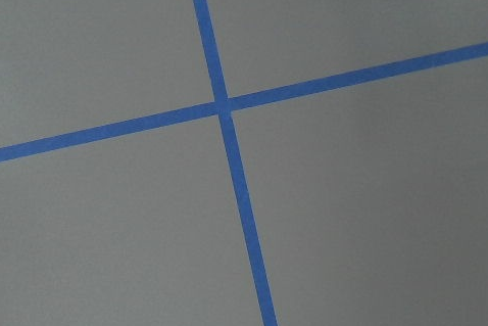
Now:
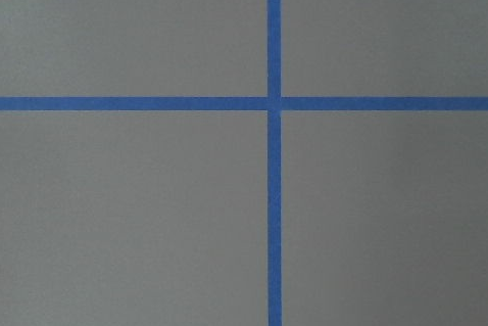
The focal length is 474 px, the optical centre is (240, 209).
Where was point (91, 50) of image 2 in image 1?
[35, 93]
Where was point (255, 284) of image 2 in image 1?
[242, 285]
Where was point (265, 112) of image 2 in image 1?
[216, 117]
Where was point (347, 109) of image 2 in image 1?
[295, 97]
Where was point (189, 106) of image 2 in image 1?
[141, 127]
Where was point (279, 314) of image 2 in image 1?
[271, 309]
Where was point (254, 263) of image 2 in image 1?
[237, 264]
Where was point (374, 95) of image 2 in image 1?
[317, 77]
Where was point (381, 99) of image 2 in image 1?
[325, 80]
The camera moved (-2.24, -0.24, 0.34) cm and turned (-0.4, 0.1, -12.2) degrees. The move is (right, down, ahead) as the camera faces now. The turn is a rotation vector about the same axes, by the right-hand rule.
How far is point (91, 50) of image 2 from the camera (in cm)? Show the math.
Match in image 1: (35, 93)
Lens distortion: small
Without the rotation = (35, 93) rotated by (0.4, -0.1, 12.2) degrees = (63, 48)
Disparity in x = 63 - 91 = -28 px
Pixels from centre = 63 - 240 = -177 px
Depth = (focal length * move right - pixels from centre * move ahead) / disparity = (474 * (-2.24) - (-177) * 0.34) / (-28) = (-1061.76 - (-60.18)) / (-28) = -1001.58 / (-28) = 35.8 cm
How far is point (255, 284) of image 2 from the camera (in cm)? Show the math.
Match in image 1: (242, 285)
Lens distortion: small
Without the rotation = (242, 285) rotated by (0.4, -0.1, 12.2) degrees = (225, 280)
Disparity in x = 225 - 255 = -30 px
Pixels from centre = 225 - 240 = -15 px
Depth = (focal length * move right - pixels from centre * move ahead) / disparity = (474 * (-2.24) - (-15) * 0.34) / (-30) = (-1061.76 - (-5.1)) / (-30) = -1056.66 / (-30) = 35.2 cm
